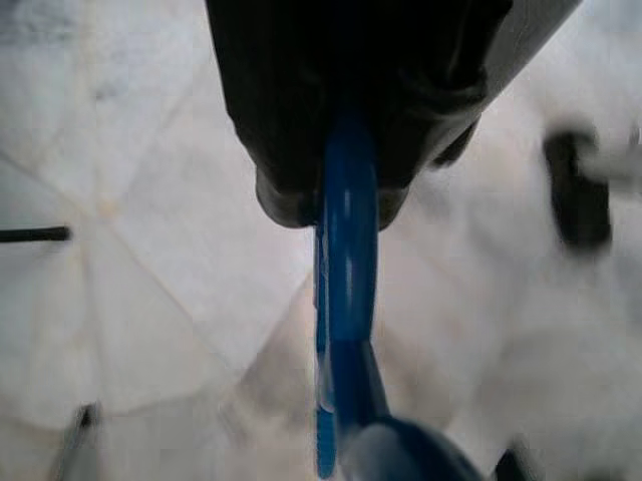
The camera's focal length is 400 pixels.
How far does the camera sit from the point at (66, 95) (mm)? 662 mm
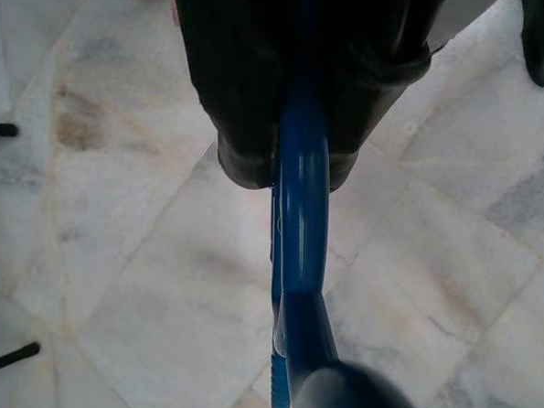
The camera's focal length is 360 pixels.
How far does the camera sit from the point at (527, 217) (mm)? 608 mm
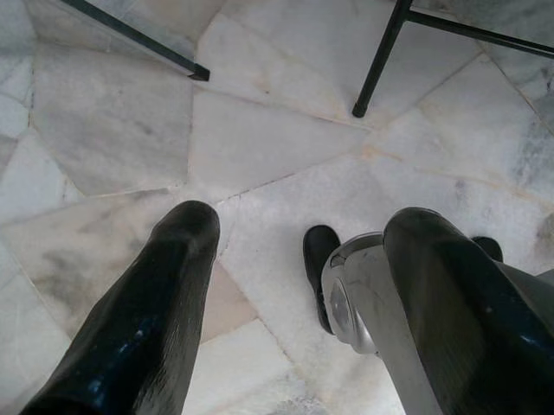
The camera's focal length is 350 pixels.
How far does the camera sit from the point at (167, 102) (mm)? 636 mm
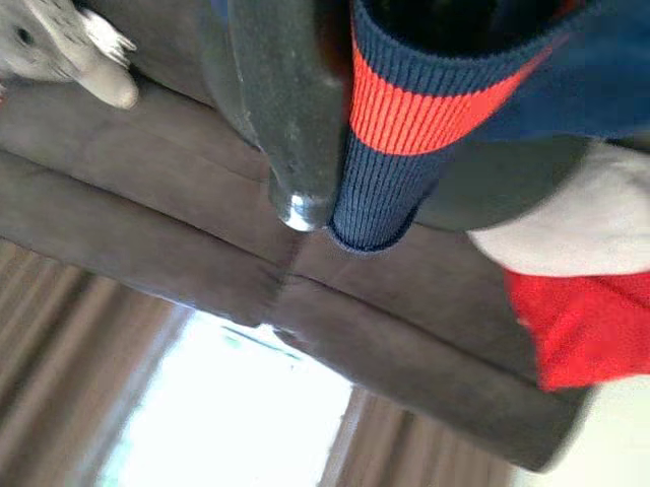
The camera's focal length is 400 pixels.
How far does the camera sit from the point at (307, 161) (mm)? 66 mm
